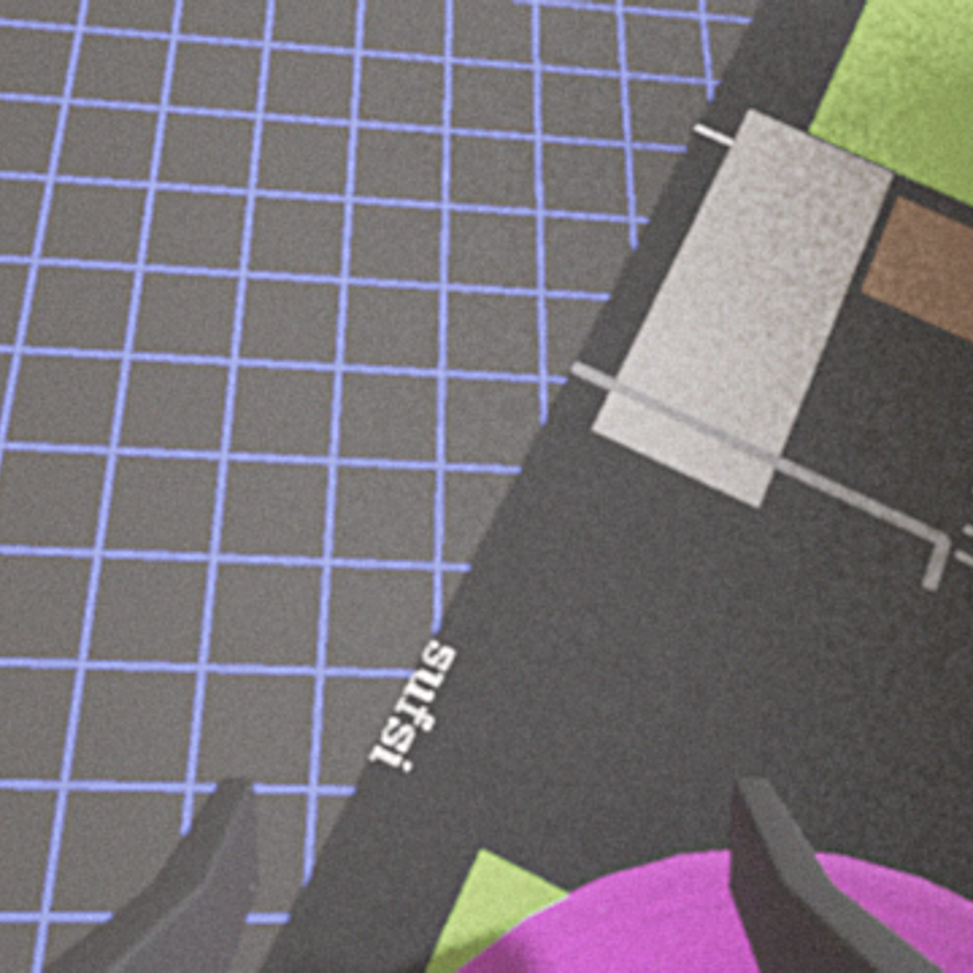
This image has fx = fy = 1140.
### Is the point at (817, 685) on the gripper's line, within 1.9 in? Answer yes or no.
No.

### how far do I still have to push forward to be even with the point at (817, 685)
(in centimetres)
5.8

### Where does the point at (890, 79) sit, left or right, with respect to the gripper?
right

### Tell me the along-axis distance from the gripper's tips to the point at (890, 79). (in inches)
6.2

